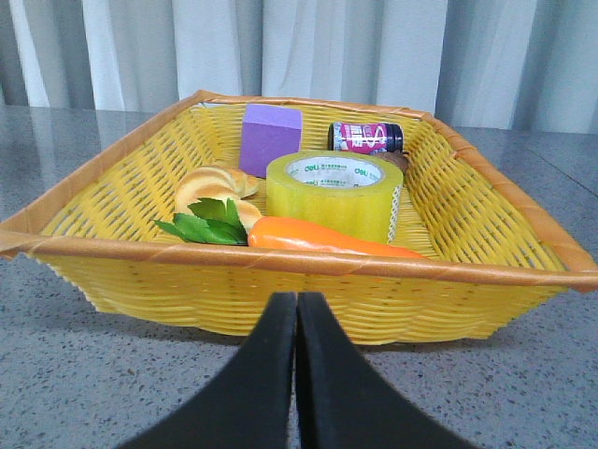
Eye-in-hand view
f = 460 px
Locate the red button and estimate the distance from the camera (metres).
not in the image
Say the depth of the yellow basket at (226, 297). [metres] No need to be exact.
0.23
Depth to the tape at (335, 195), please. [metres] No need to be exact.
0.32
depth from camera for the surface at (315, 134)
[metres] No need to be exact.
0.55
